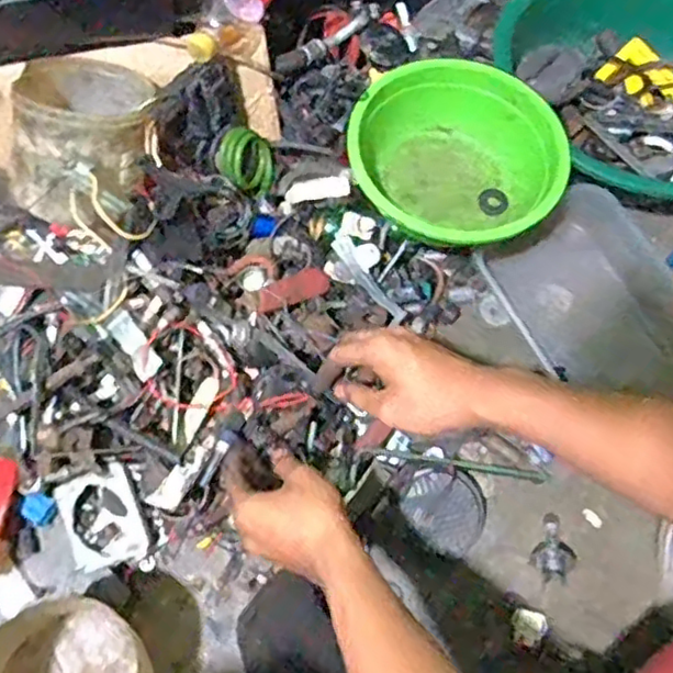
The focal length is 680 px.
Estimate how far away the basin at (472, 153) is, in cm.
75.2
